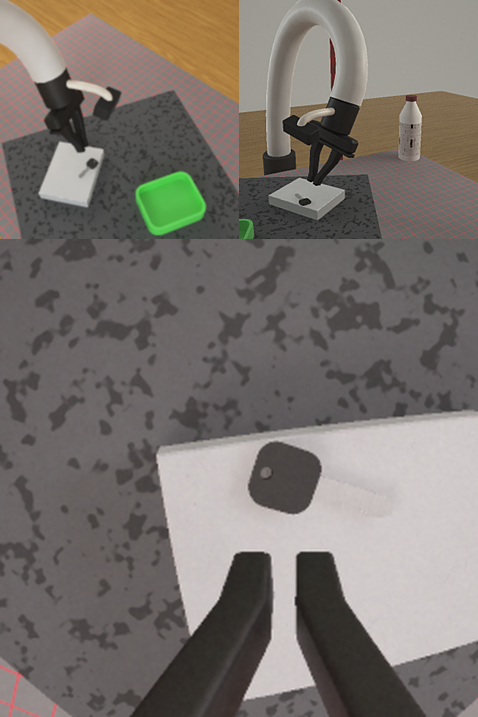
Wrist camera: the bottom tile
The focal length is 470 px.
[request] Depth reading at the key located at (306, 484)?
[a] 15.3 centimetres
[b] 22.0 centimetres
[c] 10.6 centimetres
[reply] [a] 15.3 centimetres
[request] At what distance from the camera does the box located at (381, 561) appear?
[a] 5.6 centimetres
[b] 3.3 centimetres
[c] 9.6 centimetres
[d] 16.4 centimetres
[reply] [d] 16.4 centimetres
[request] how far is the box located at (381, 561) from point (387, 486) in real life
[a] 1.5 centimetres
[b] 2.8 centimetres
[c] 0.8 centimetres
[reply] [b] 2.8 centimetres
